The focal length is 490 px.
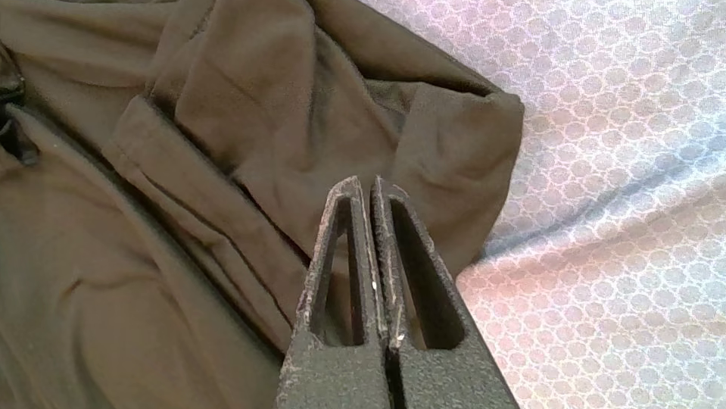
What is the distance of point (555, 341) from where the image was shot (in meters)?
0.215

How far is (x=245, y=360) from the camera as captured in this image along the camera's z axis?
240mm

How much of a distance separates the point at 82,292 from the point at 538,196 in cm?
26.3

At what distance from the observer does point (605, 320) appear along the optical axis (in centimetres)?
20.7

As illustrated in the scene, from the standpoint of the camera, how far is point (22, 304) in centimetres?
30.3

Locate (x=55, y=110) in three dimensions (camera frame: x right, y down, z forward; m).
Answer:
(-0.186, -0.056, 0.279)

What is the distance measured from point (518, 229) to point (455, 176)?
0.046m

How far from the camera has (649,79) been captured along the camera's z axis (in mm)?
190

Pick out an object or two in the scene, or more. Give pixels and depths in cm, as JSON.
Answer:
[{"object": "garment", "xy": [107, 182], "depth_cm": 25.5}]

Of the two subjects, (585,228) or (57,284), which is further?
(57,284)

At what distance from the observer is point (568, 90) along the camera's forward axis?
20.0 cm

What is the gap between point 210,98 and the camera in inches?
9.17

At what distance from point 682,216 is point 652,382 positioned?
0.068 m

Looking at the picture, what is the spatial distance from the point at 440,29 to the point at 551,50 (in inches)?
1.80

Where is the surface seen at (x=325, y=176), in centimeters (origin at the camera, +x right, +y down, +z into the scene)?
(-1.7, -1.3, 22.4)

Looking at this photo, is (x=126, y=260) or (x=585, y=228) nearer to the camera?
(x=585, y=228)

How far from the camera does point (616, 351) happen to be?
0.208 m
